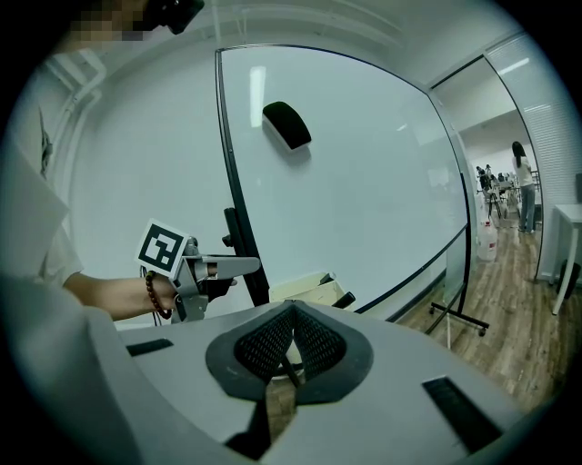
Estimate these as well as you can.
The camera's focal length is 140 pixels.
i need the depth for point (x=399, y=317)
Report lengths in inches. Tell me briefly. Point (x=399, y=317) lies at roughly 36.5 inches from the camera.
Is point (x=179, y=303) at less than 2.6 inches from the camera? No
Distance from point (x=179, y=303) to point (x=391, y=314), in inches? Tell me briefly. The distance of point (x=391, y=314) from point (x=179, y=303) is about 56.0 inches.
